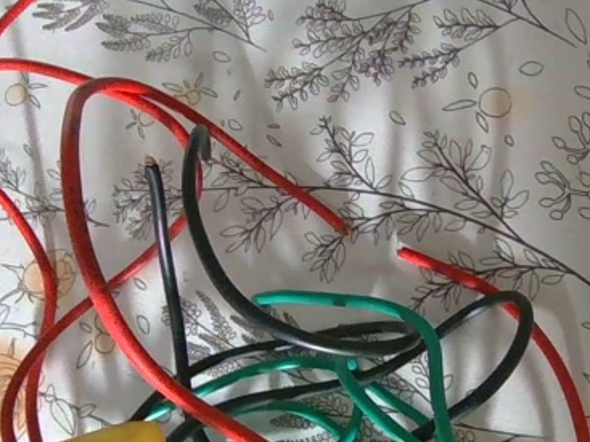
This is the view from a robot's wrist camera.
Question: Please verify whether the lens is less than 0.11 m from the black length at <167, 261>. Format: JSON
Answer: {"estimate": false}

Question: Estimate, in the real 3D scene, the distance from the black length at <167, 261> to pixel <277, 122>. I need it in meters. Format: JSON
Answer: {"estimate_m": 0.052}

Question: Give me the range from the camera to pixel <171, 89>. I need it in meters. Format: JSON
Answer: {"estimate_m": 0.205}

